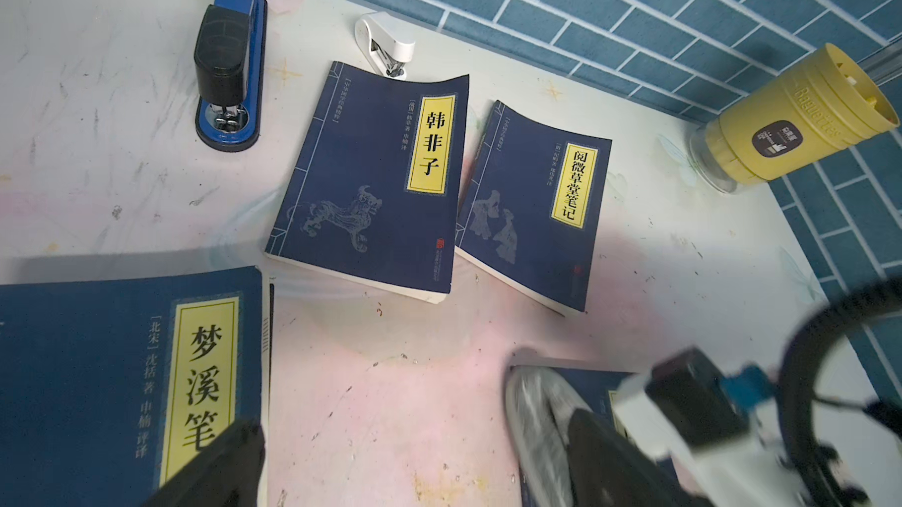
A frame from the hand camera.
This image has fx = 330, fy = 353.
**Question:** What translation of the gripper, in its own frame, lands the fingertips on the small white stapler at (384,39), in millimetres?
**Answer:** 28 mm left; 96 mm up; 280 mm forward

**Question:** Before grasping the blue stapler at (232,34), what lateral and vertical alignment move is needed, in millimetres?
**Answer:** 117 mm left; 96 mm up

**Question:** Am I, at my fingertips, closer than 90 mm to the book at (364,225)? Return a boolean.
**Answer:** false

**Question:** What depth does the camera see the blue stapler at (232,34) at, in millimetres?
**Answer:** 213 mm

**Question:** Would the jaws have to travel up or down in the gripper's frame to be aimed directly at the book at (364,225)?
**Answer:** down

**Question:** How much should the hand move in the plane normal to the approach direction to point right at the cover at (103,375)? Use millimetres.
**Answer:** 134 mm left; 29 mm down

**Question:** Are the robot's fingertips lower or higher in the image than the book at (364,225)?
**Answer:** lower

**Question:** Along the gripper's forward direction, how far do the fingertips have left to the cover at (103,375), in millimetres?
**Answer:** 39 mm

